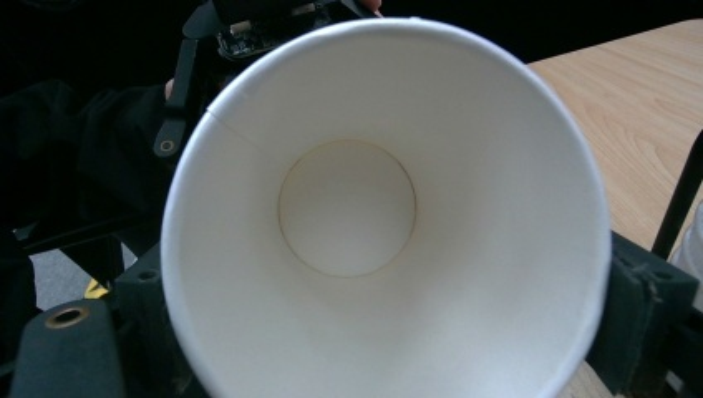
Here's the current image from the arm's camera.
closest between the surface at x=581, y=281 and the surface at x=400, y=247: The surface at x=581, y=281
the cup at pixel x=349, y=206 to the surface at x=597, y=55 dist: 49.7 centimeters
nearer the camera, the cup at pixel x=349, y=206 or the surface at x=597, y=55: The cup at pixel x=349, y=206
d(the surface at x=552, y=226, the surface at x=581, y=281): 1.1 centimeters
